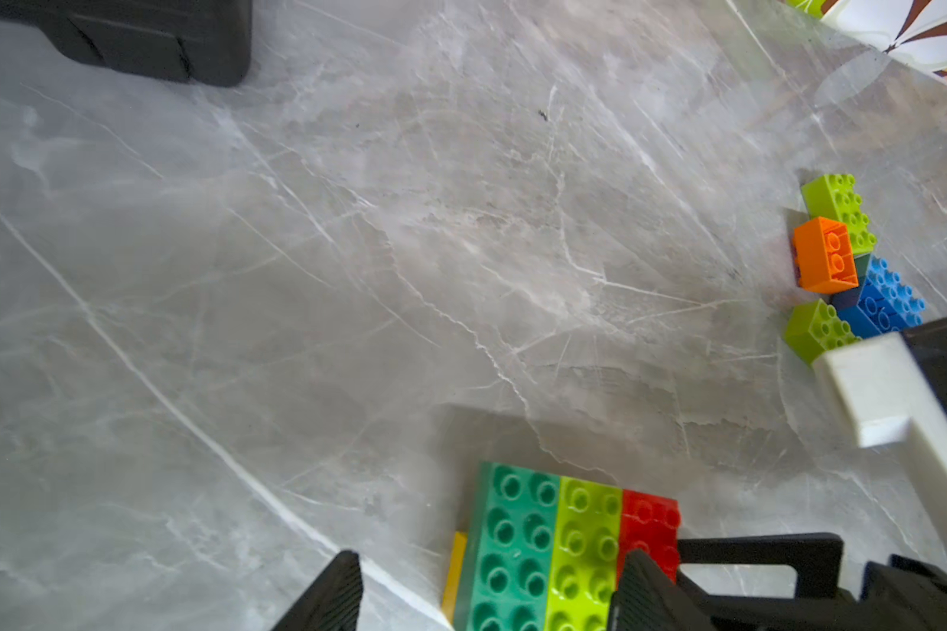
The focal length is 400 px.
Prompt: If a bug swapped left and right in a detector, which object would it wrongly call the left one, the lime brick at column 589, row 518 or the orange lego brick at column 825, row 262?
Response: The orange lego brick

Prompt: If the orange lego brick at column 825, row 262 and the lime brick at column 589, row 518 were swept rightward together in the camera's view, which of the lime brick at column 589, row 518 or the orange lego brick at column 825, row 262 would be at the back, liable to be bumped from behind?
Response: The lime brick

